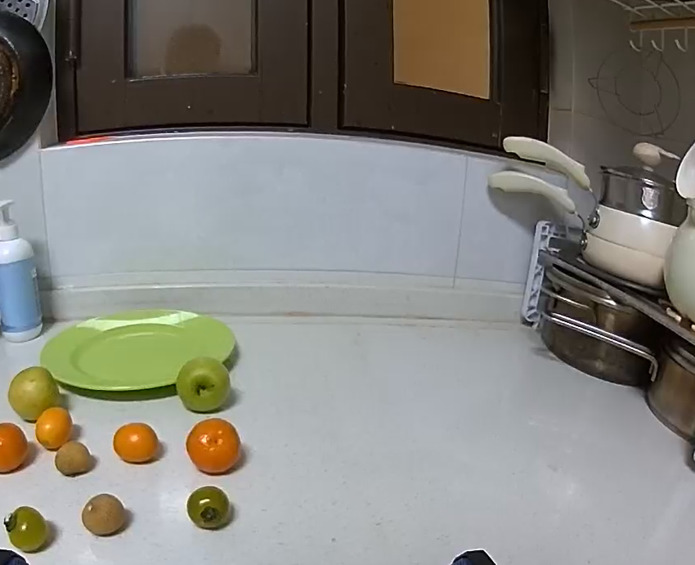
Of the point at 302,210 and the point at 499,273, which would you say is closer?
the point at 302,210

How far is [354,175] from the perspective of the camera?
687 mm

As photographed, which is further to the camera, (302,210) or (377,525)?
(302,210)

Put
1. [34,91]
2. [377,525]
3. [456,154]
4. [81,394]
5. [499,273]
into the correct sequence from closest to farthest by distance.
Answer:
1. [377,525]
2. [81,394]
3. [34,91]
4. [456,154]
5. [499,273]

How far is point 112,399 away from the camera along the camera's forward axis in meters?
0.44

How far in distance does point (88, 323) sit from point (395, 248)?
432 millimetres

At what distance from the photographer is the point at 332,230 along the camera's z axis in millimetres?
702

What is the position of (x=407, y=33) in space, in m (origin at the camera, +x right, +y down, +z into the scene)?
(0.110, -0.391, 0.720)

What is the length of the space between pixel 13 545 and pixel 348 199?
0.58 m

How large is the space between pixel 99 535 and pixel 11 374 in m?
0.30

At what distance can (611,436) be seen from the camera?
0.48m

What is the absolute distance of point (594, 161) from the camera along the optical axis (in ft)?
2.41

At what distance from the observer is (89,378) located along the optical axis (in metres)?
0.45

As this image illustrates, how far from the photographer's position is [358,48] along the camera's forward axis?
701 mm

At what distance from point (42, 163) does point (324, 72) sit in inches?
16.26

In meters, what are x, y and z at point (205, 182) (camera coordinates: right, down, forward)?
(-0.181, -0.137, 0.646)

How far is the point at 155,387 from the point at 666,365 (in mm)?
585

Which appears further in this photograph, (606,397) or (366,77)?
(366,77)

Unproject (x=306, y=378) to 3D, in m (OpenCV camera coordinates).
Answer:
(-0.043, 0.101, 0.523)

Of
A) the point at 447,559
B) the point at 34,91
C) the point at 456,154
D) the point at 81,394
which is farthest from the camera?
the point at 456,154

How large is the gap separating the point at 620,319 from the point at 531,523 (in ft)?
1.18

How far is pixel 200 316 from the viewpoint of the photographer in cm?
61.2

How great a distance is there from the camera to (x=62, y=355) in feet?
1.61
